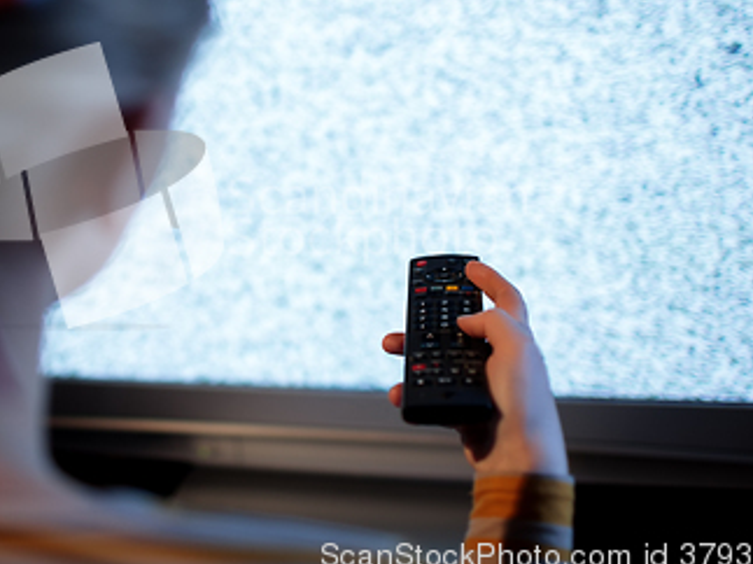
I'd like the distance from the camera to the remote control at (444, 346). [centimeters]
Answer:
about 75.9 centimetres
